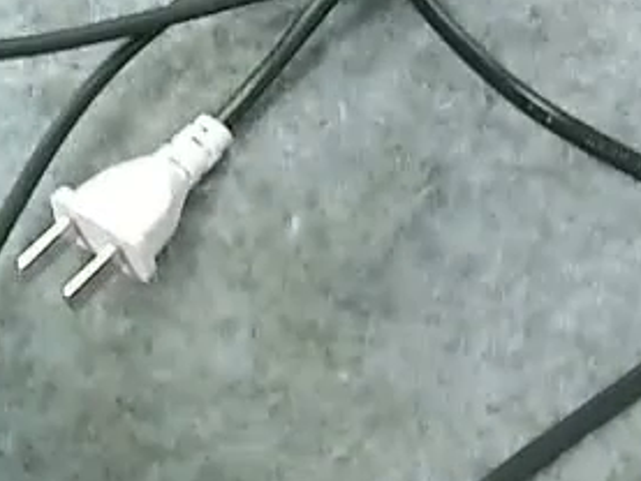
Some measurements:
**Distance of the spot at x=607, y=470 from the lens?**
Approx. 20 cm

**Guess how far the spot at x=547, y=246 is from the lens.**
Approx. 23 cm

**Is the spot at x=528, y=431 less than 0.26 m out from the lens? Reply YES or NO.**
YES

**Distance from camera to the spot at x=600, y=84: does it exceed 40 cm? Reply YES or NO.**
NO

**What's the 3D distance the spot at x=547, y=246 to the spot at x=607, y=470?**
Approx. 5 cm

